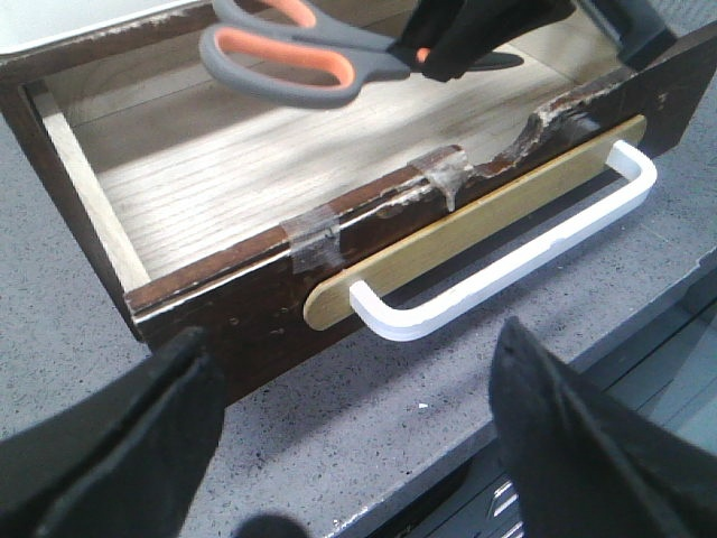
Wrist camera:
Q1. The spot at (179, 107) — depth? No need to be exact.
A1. Approximately 39cm.

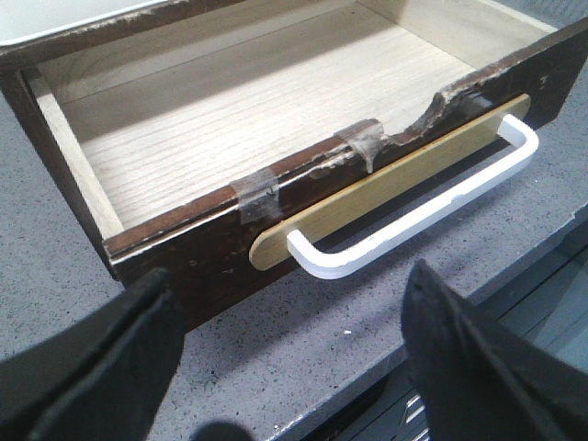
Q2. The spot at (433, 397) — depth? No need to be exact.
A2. Approximately 10cm.

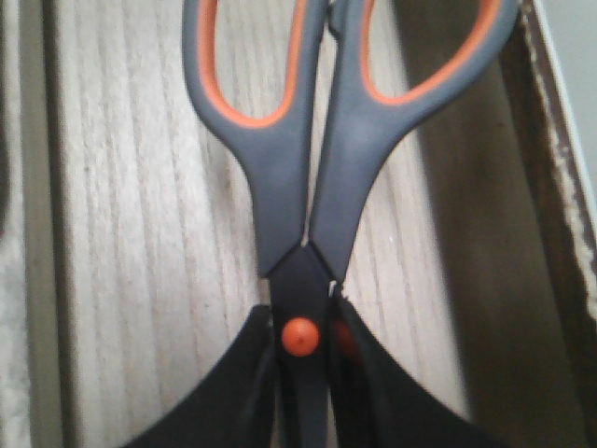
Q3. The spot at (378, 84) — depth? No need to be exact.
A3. Approximately 22cm.

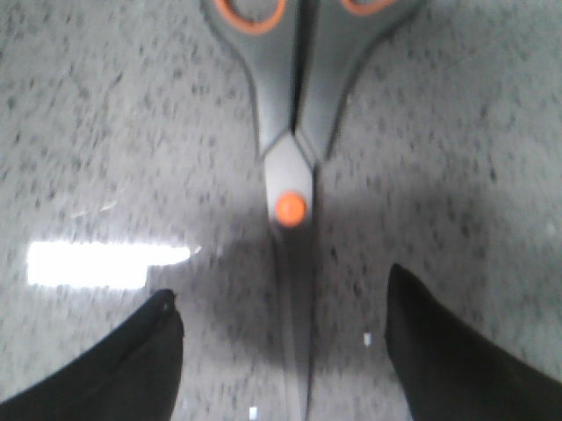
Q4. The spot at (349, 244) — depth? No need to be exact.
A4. Approximately 15cm.

